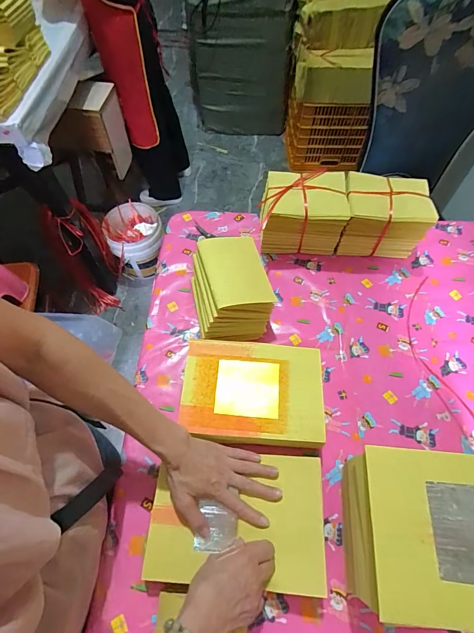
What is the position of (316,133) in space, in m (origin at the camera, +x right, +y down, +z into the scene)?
(0.411, -0.940, 1.692)

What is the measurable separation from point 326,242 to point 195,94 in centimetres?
187.5

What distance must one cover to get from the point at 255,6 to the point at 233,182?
76.4 cm

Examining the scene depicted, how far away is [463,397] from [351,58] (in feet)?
4.78

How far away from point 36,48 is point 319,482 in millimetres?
1377

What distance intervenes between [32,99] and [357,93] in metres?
1.28

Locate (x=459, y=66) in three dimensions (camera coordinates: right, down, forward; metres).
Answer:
(0.614, -0.691, 0.909)

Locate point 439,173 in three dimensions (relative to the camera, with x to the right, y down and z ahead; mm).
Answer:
(748, -527, 1213)

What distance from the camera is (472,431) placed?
1.846ft

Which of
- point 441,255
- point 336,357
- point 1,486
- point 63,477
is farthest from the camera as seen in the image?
point 441,255

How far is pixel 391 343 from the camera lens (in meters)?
0.64

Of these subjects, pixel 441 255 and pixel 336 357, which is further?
pixel 441 255

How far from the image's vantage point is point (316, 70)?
1.47m

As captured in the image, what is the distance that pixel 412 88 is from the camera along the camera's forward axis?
967 mm

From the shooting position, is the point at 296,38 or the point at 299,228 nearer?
the point at 299,228

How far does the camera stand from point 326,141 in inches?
67.44

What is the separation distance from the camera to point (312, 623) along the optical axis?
1.460ft

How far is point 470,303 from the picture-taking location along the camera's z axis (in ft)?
2.23

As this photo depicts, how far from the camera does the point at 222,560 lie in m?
0.39

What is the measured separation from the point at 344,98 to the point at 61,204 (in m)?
1.43

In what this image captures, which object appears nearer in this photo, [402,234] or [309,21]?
[402,234]

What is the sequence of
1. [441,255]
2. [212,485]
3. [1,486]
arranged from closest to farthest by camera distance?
[1,486] < [212,485] < [441,255]

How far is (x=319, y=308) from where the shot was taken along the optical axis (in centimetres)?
68.0
